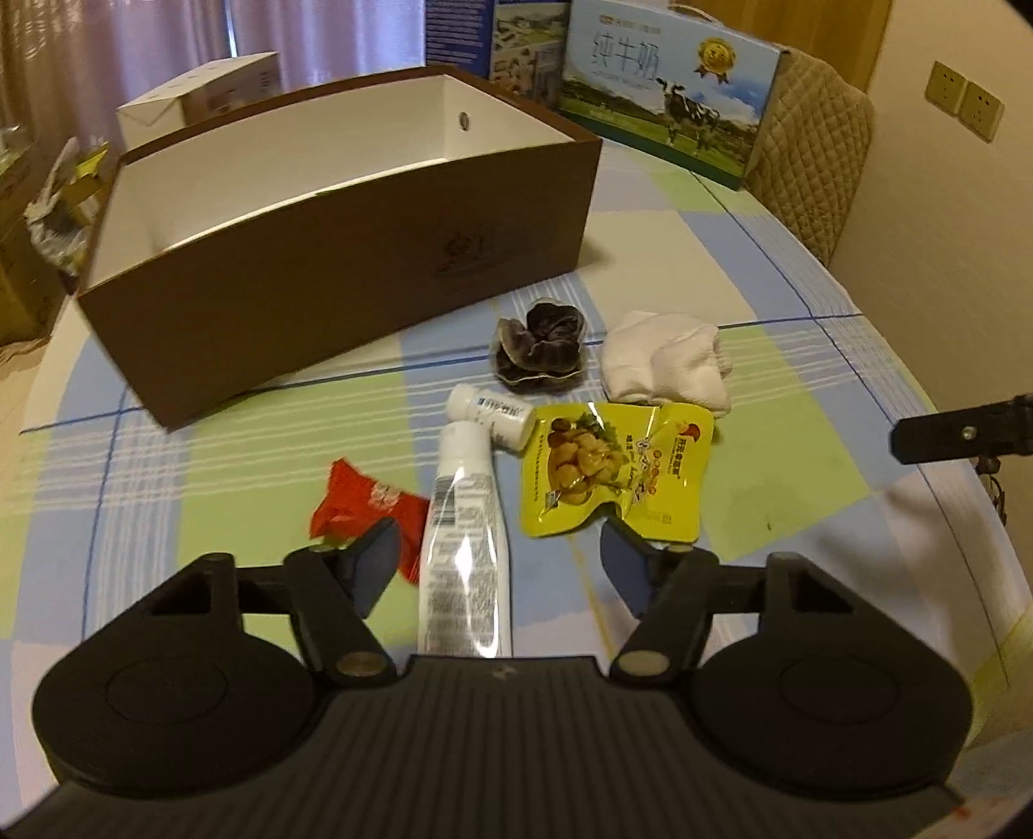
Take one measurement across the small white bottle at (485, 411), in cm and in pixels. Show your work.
Physical span ≈ 5.0 cm
Endpoints: (450, 393), (530, 434)
Span in the image = √((530 - 450)² + (434 - 393)²) = 90 px
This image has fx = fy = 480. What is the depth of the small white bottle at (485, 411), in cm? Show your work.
Depth = focal length × physical span / span in the image = 480 × 5.0 / 90 = 26.7 cm
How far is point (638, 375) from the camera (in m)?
0.283
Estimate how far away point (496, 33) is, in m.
0.395
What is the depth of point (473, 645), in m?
0.197
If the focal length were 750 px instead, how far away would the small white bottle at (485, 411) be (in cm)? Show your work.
Depth = focal length × physical span / span in the image = 750 × 5.0 / 90 = 41.7 cm
